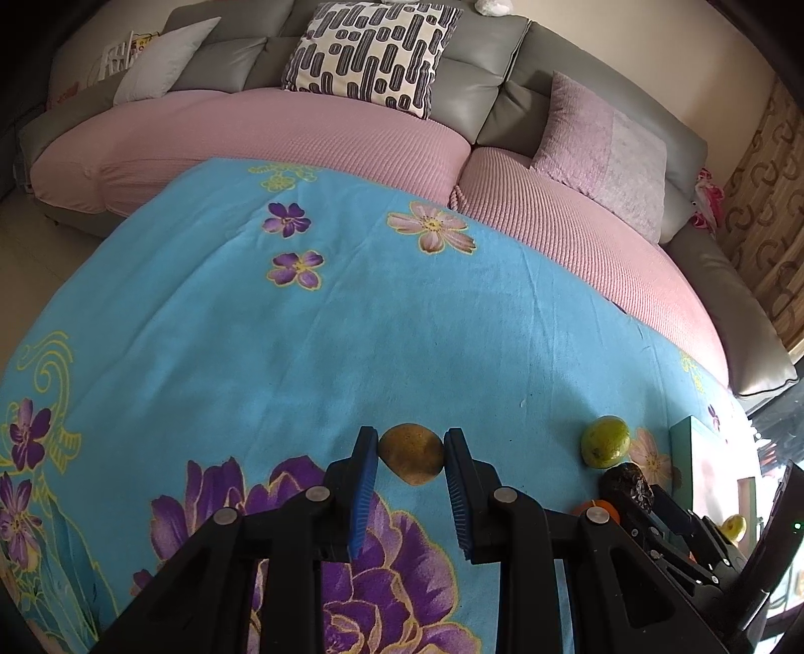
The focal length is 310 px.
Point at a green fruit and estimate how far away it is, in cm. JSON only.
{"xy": [607, 439], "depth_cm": 17.6}
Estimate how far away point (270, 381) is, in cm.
15.7
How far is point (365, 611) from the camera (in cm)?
10.6
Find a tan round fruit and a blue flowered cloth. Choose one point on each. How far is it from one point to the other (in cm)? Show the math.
Tan round fruit: pixel (411, 451), depth: about 10.7 cm
Blue flowered cloth: pixel (269, 310), depth: about 18.1 cm
Offset across the image: about 10.9 cm
Depth offset = 18.1 - 10.7 = 7.4 cm
Straight-line distance = sqrt(offset across the image^2 + depth offset^2) = sqrt(10.9^2 + 7.4^2) = 13.2 cm
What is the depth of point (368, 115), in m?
0.468
